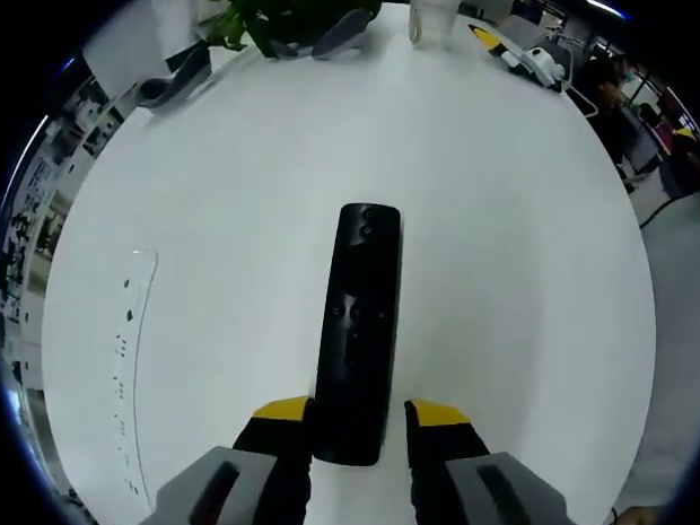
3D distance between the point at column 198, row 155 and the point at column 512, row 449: 38.0 centimeters.
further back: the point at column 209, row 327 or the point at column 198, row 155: The point at column 198, row 155.
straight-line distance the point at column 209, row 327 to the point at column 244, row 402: 5.5 centimeters.
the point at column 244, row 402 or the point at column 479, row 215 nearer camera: The point at column 244, row 402.
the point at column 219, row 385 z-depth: 12.3 centimeters.
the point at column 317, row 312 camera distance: 13.7 centimeters.
